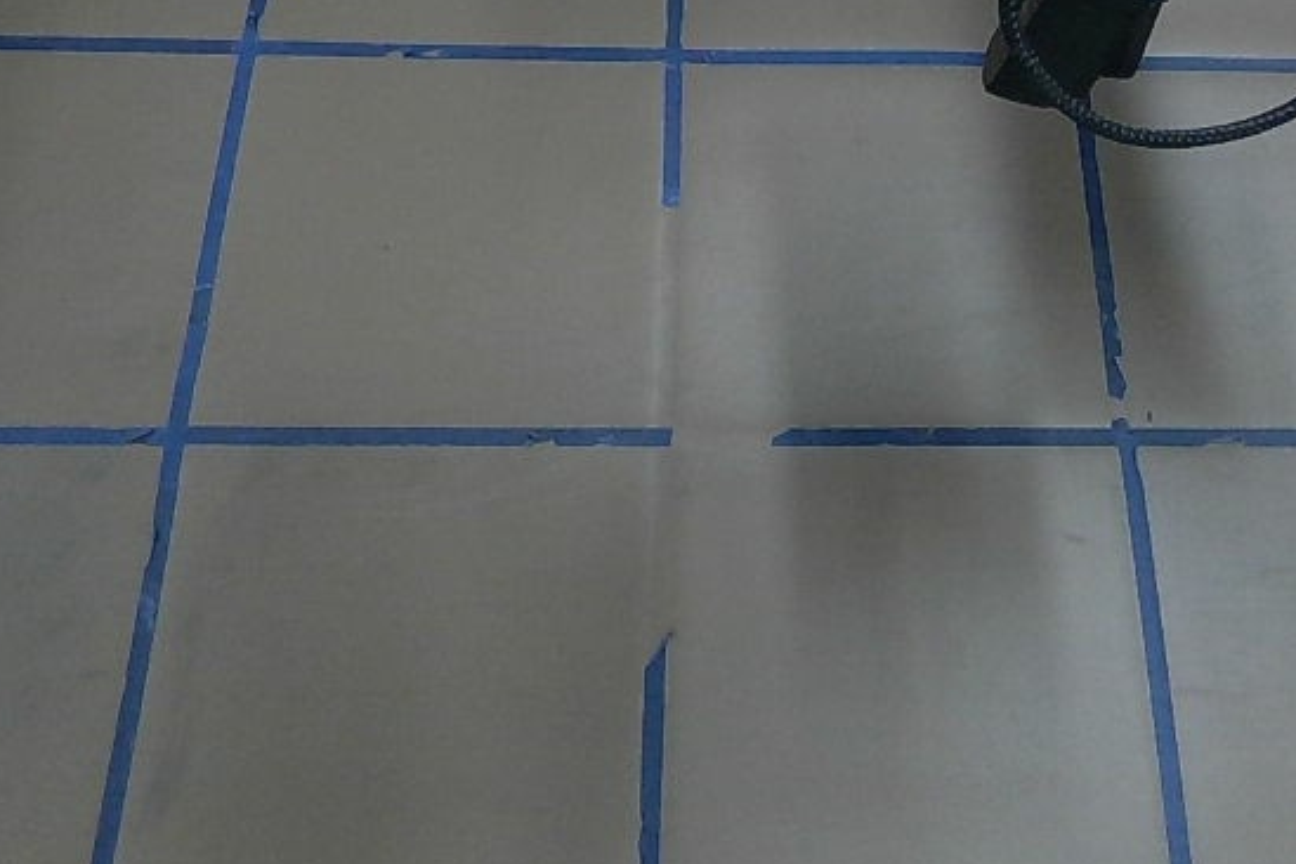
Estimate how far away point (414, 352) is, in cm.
87.1
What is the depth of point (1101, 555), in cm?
82.9
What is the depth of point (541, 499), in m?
0.834
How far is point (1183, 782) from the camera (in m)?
0.777
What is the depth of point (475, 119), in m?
0.943
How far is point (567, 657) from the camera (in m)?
0.798
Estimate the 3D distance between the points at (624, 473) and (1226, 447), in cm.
31.5
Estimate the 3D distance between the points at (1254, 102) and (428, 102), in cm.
48.7
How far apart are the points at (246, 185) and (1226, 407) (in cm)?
54.8
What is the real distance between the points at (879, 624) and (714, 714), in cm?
9.1
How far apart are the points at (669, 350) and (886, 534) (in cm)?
15.1
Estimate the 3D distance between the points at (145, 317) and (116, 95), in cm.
14.7
